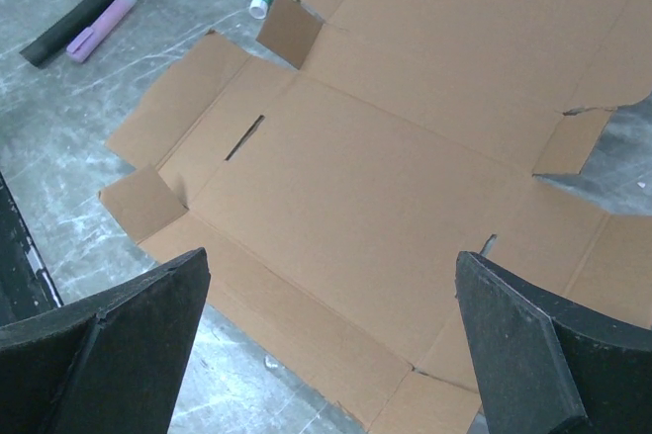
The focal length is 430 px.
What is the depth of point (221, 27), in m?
0.514
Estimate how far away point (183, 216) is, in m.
0.414
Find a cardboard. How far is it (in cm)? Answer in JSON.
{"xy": [338, 170], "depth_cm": 39.4}
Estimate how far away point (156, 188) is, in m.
0.404
